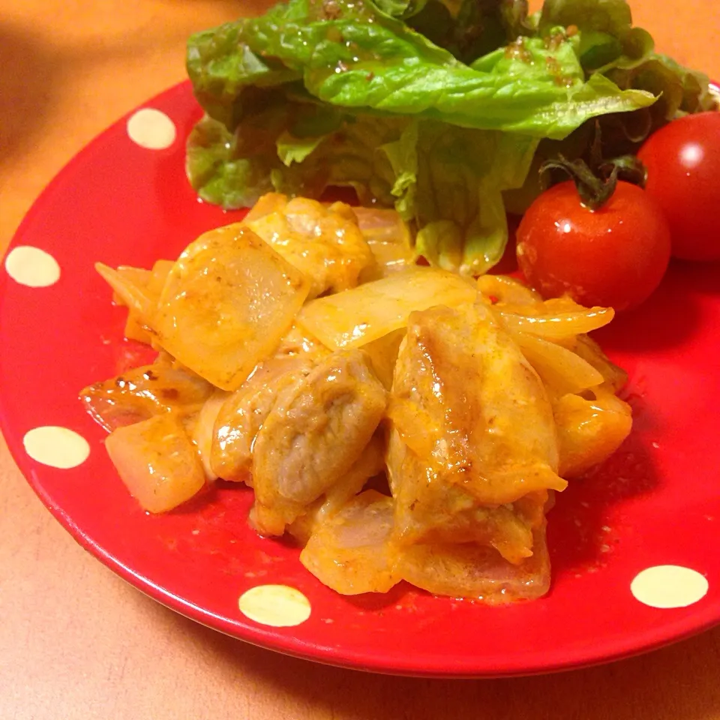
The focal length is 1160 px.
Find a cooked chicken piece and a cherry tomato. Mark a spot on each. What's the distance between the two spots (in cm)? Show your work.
Cooked chicken piece: pixel (469, 434), depth ≈ 20.4 cm
Cherry tomato: pixel (594, 247), depth ≈ 24.7 cm
Gap in the image plane ≈ 4.8 cm
Depth gap = 24.7 − 20.4 = 4.3 cm
Total distance = √(gap in the image plane² + depth gap²) = √(4.8² + 4.3²) = 6.4 cm
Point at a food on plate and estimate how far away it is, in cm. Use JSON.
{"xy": [361, 400], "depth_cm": 21.4}
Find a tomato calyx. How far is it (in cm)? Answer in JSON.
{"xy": [598, 176], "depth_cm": 26.1}
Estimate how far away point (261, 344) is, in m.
0.23
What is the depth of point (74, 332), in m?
0.25
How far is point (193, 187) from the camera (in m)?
0.29
